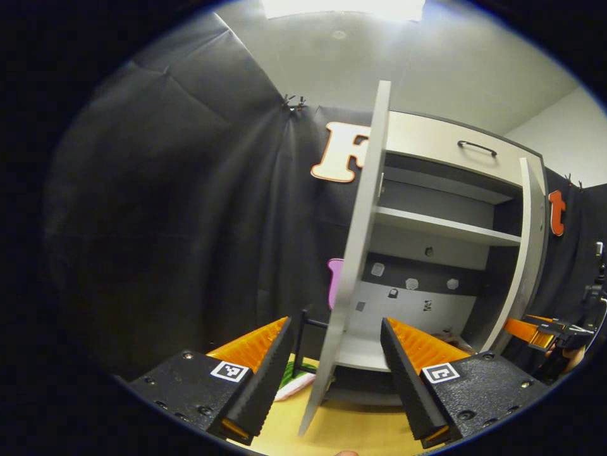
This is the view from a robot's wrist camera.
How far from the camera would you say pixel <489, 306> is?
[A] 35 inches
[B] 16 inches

B

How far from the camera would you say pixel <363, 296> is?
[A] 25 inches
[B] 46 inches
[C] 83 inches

A

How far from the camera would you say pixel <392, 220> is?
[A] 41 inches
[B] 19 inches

B

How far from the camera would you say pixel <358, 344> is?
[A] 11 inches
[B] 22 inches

B

